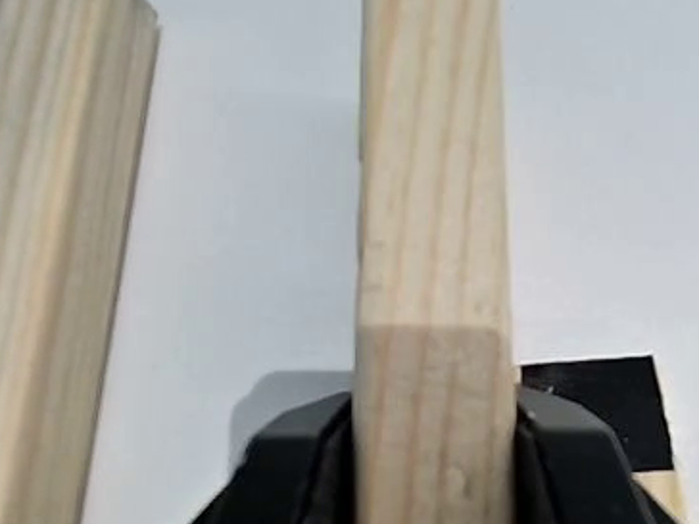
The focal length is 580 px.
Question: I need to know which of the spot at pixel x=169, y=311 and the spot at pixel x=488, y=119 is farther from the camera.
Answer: The spot at pixel x=169, y=311 lies farther out.

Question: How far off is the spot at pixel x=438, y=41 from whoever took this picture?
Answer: It's roughly 104 mm from the lens.

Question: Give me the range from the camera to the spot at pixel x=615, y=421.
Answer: It's about 89 mm away.

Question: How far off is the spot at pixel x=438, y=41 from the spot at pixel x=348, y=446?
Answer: About 69 mm, straight-line.

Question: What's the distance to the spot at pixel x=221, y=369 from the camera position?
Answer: The camera is 112 mm from the spot at pixel x=221, y=369.

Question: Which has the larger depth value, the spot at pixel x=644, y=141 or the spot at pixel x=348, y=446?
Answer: The spot at pixel x=644, y=141, by depth.

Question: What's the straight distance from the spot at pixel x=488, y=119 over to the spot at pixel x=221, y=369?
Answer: Somewhere around 65 mm.

